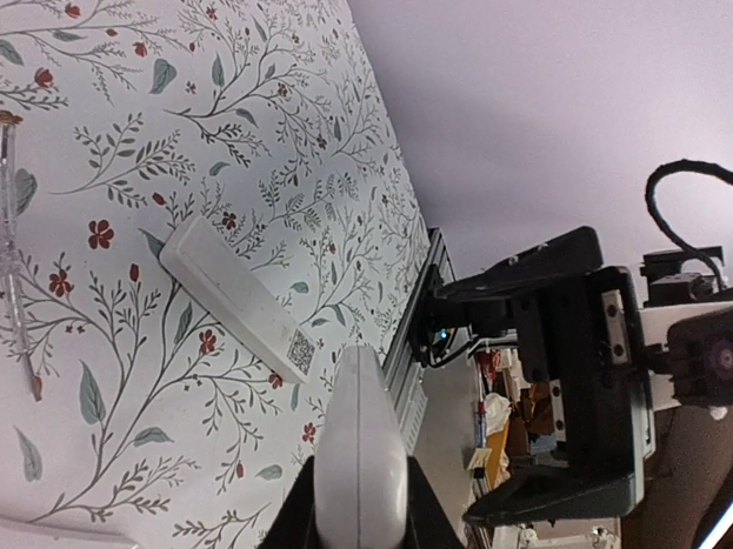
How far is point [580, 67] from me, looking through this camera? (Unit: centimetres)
53.6 centimetres
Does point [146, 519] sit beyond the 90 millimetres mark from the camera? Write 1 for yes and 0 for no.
1
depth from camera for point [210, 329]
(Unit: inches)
9.6 inches
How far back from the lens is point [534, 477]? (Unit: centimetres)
17.4 centimetres
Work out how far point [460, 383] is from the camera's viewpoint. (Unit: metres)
0.783 metres
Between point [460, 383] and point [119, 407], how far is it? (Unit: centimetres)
70.5 centimetres
